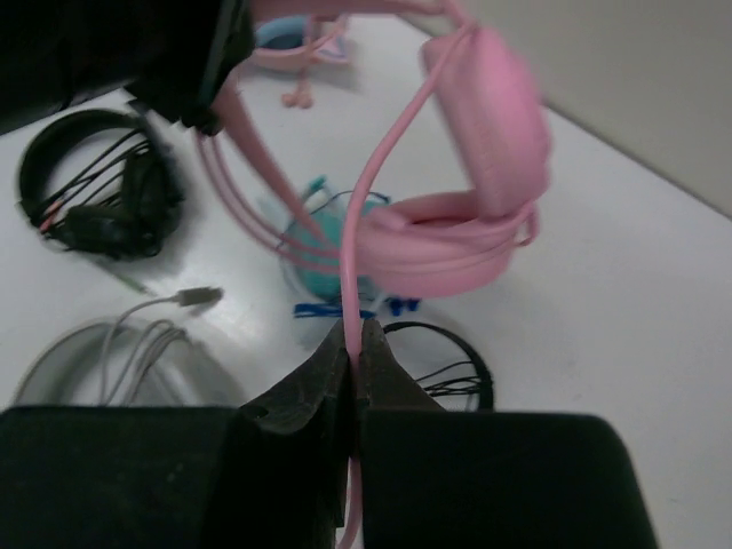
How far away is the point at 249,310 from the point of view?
0.501m

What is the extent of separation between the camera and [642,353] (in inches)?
21.09

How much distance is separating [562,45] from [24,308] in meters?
0.678

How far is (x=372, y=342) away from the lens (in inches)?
4.58

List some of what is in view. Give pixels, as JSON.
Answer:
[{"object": "thin cable", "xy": [351, 252]}]

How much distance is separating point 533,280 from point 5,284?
1.961ft

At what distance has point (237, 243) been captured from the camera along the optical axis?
0.520m

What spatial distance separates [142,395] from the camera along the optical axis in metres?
0.381

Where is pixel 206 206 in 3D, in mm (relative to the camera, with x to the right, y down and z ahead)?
(-200, -76, 528)

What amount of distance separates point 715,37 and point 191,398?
59.5cm

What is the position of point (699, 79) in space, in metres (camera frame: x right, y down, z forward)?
(0.347, -0.206, 0.476)

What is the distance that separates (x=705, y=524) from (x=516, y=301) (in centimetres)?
31.4

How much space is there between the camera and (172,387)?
383 millimetres

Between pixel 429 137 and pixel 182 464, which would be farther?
pixel 429 137

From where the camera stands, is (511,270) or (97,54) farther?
(511,270)

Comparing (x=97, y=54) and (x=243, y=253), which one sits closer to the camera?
(x=97, y=54)

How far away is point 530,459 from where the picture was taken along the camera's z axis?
0.032 meters

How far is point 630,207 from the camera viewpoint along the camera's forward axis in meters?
0.590
